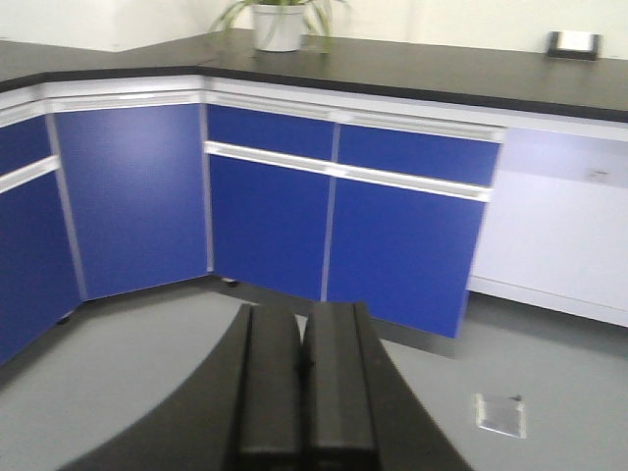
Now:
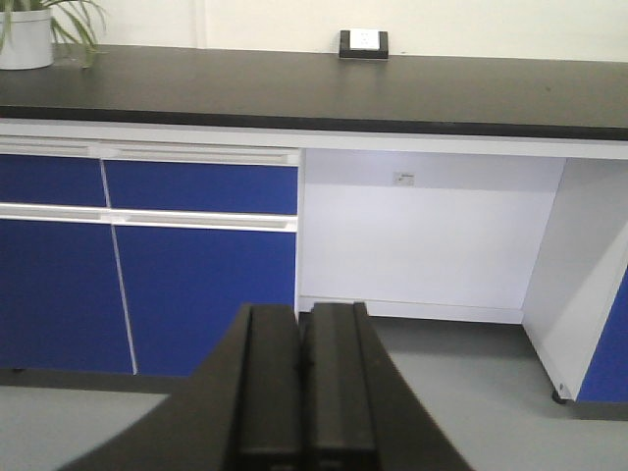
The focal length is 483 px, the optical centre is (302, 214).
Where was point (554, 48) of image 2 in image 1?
out of view
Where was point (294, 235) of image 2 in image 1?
[486, 204]
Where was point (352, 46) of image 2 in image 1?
[562, 47]
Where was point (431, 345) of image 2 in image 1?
[599, 347]
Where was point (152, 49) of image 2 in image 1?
[372, 42]
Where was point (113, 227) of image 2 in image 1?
[333, 178]
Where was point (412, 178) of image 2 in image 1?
[606, 175]
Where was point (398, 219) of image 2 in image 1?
[585, 215]
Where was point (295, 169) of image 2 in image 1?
[498, 145]
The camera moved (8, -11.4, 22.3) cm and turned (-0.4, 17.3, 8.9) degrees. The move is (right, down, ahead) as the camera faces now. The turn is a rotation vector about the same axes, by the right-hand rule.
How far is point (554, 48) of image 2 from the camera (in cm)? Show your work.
In image 1: out of view, so can't triangulate
Depth ~ 148.0 cm
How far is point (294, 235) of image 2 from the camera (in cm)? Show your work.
In image 1: (486, 204)
Lens distortion: small
With the camera's turn undone = (486, 204) rotated by (0.4, -17.3, -8.9) degrees = (329, 186)
Parallax in y = 186 - 235 = -49 px
Pixels from centre = 186 - 214 = -28 px
Depth = (focal length * move down - pixels from centre * move ahead) / parallax = (483 * (-11.4) - (-28) * 22.3) / (-49) = (-5506.2 - (-624.4)) / (-49) = -4881.8 / (-49) = 99.6 cm
